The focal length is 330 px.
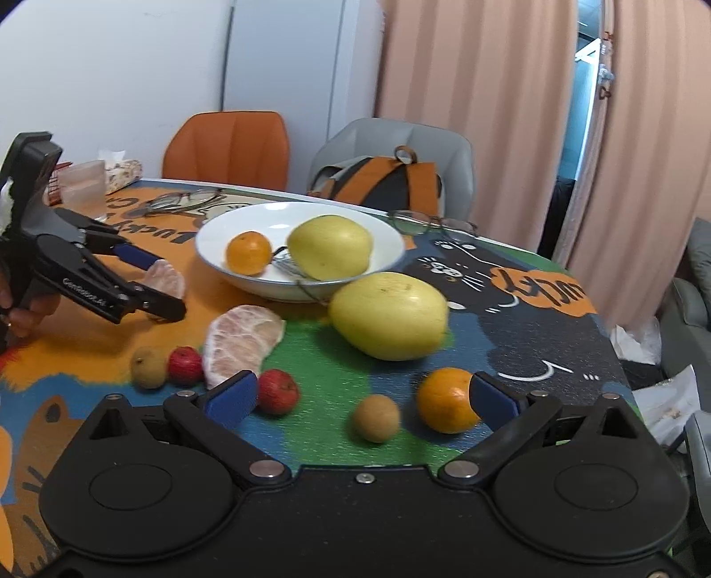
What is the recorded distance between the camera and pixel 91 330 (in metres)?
0.205

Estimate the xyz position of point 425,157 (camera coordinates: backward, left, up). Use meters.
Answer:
(-0.847, -0.167, 0.372)

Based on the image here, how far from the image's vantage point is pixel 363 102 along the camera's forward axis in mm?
1227

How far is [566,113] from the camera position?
111.4cm

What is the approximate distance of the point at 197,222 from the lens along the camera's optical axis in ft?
1.388

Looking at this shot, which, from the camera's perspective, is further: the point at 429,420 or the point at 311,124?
the point at 311,124

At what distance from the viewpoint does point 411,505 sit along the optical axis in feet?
0.154

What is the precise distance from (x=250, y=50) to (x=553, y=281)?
1300mm

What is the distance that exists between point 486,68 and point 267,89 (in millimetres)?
963

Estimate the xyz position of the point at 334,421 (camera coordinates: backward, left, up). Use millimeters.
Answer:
(-183, 18, -75)

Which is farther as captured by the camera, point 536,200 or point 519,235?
point 519,235

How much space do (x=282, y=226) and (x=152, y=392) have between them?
9.95 inches

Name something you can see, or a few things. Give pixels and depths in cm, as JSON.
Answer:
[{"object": "small brown longan", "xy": [377, 418], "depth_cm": 16.4}, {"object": "small orange", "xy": [446, 407], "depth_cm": 16.8}, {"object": "white bowl", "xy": [213, 235], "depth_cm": 31.0}, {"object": "red fruit", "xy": [184, 364], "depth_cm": 17.7}]

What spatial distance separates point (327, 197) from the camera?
786 mm

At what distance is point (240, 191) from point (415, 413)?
537mm

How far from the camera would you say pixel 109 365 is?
0.594 ft

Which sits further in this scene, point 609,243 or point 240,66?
point 609,243

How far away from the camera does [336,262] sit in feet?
0.902
